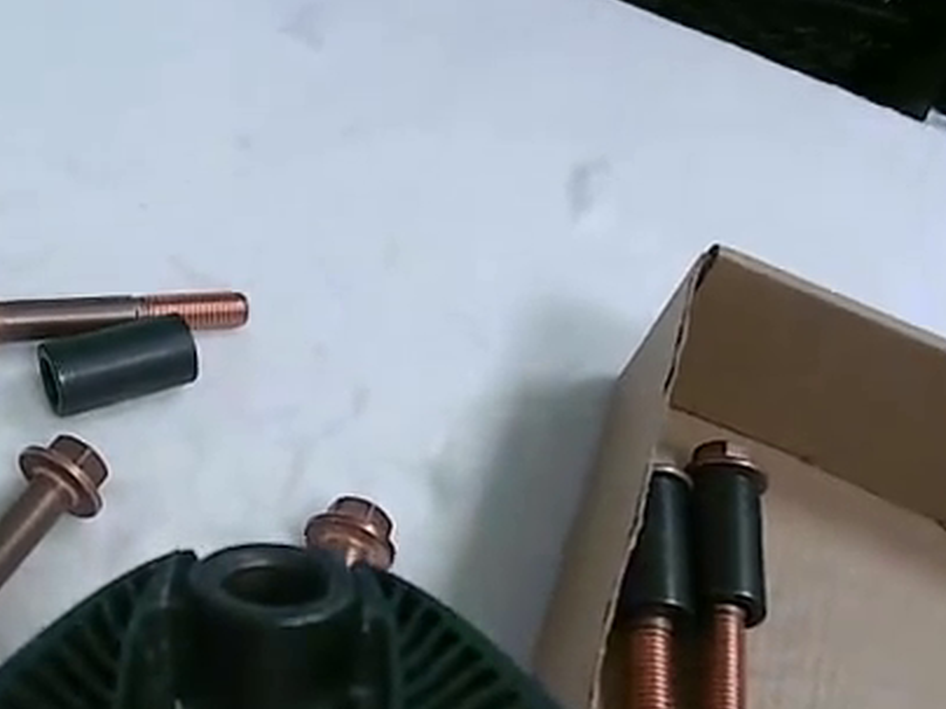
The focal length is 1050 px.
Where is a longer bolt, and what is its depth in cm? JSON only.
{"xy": [731, 487], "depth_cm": 25.5}
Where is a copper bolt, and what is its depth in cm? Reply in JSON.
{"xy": [64, 471], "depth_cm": 22.9}
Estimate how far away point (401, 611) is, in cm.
12.1
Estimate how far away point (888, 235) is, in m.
0.387
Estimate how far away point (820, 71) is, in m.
0.622
